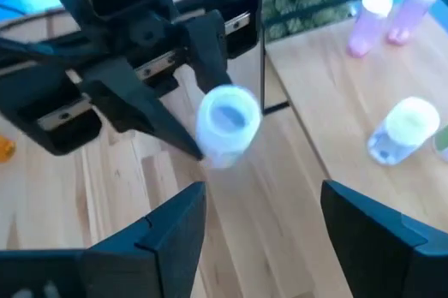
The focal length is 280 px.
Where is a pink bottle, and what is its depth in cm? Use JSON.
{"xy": [367, 32], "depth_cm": 26.9}
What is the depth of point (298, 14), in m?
0.375
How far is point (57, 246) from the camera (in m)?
0.378
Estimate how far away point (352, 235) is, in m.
0.082
